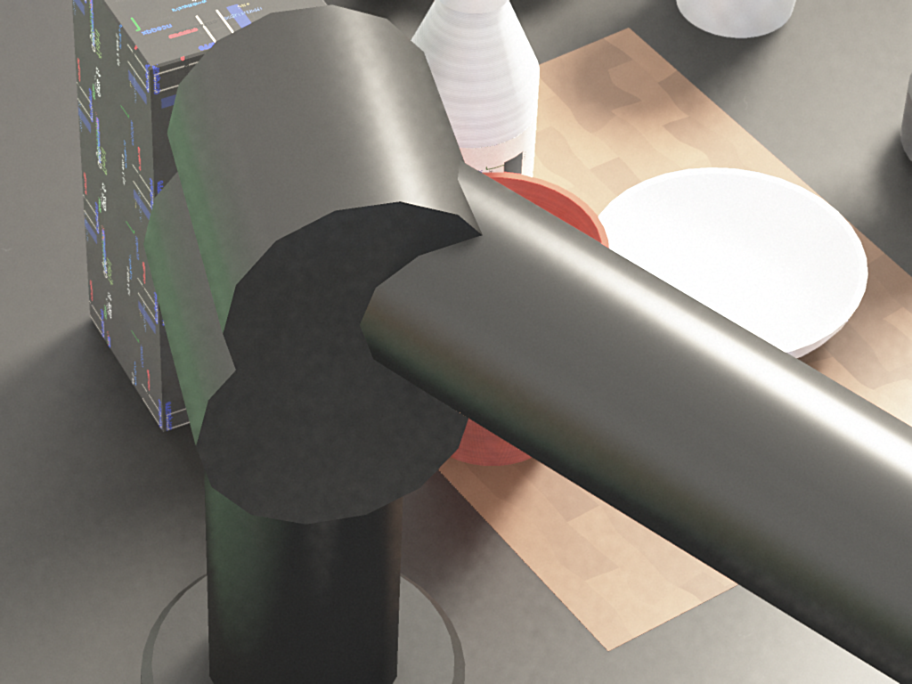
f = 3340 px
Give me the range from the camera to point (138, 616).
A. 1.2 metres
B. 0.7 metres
A. 1.2 metres
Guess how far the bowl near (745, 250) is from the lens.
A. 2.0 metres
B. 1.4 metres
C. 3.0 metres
B. 1.4 metres
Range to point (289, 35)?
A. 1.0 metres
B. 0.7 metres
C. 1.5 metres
A. 1.0 metres
